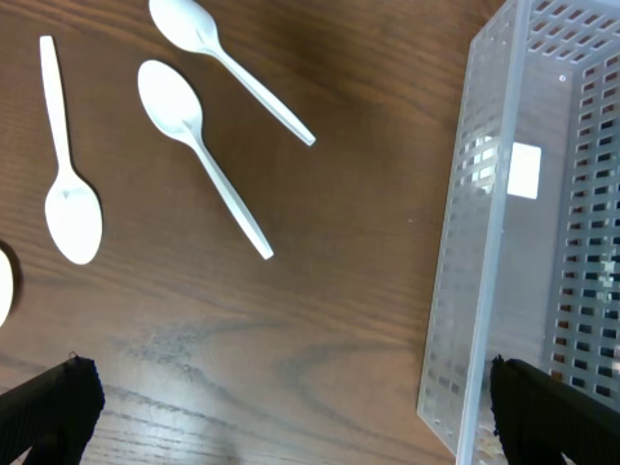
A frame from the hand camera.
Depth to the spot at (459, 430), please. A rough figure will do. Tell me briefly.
Estimated at 25 centimeters.
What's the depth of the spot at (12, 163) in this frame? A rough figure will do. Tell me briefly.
Looks like 29 centimeters.
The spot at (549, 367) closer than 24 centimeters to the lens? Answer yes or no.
No
